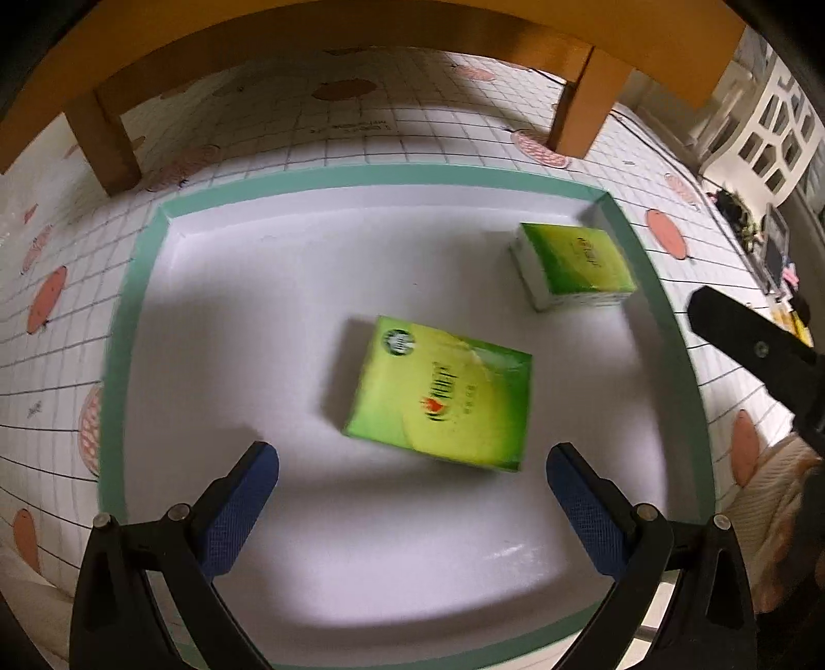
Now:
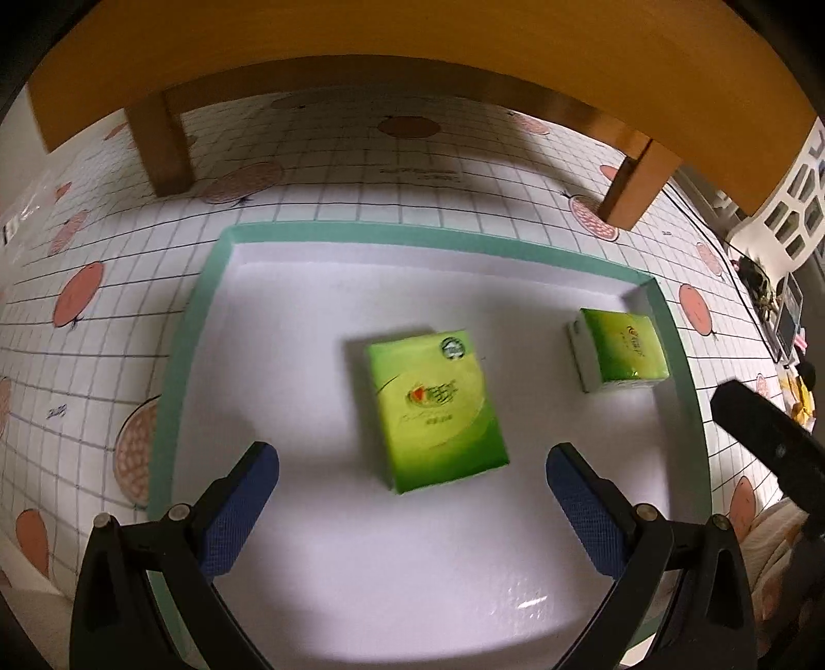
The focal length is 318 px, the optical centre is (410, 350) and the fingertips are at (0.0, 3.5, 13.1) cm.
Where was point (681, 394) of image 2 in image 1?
[657, 313]
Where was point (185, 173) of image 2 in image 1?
[130, 170]
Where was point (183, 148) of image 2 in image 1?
[126, 147]
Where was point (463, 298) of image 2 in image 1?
[394, 233]
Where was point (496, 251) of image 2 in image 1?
[422, 179]
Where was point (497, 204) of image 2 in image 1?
[430, 143]
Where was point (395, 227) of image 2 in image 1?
[319, 171]
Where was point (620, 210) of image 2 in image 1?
[567, 136]
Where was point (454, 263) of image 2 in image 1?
[380, 198]
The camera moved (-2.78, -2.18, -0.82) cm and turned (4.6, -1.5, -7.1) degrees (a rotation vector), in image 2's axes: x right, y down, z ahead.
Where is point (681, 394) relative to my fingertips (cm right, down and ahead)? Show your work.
Match in image 1: (657, 313)
Lens distortion: too large to triangulate
Estimated depth ~ 14.9 cm
Right of the camera ~ 17.7 cm
Down from the camera ~ 2.9 cm
Offset = (right, down, depth) - fingertips = (17.7, 2.9, 14.9) - (0.0, 3.5, 13.1) = (17.7, -0.6, 1.8) cm
Would closing now pinch that exact spot? no
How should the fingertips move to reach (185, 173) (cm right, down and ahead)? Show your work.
Match in image 1: (130, 170)
Lens distortion: too large to triangulate
Estimated depth ~ 17.6 cm
Right of the camera ~ -18.0 cm
Down from the camera ~ -14.2 cm
Offset = (right, down, depth) - fingertips = (-18.0, -14.2, 17.6) - (0.0, 3.5, 13.1) = (-18.0, -17.7, 4.5) cm
Would closing now pinch that exact spot? no
